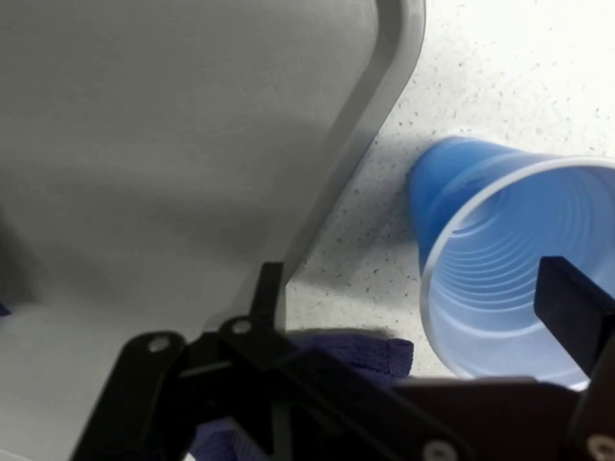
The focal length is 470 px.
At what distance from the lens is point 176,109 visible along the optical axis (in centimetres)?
24.6

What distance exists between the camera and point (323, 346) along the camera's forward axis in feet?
0.96

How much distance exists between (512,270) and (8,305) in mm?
289

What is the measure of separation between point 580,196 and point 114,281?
251mm

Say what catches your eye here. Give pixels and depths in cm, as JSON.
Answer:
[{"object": "cup", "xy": [479, 257], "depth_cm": 25.1}]

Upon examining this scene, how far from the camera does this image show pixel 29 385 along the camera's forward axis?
1.014 feet

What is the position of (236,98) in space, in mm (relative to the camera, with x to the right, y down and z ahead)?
(-37, -69, 245)

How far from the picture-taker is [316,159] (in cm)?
25.5

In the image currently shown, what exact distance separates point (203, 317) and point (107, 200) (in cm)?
8.9

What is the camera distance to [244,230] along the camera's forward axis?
0.889 feet

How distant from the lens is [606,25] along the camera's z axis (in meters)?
0.23

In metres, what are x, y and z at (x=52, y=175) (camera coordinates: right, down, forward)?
(-0.139, -0.030, 0.259)

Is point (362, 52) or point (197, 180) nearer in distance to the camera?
point (362, 52)

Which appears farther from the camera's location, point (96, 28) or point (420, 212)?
point (96, 28)

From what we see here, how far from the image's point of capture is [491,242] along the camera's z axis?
9.99 inches

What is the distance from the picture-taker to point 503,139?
255 mm

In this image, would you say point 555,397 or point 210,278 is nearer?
point 555,397

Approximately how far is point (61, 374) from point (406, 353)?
22.0cm
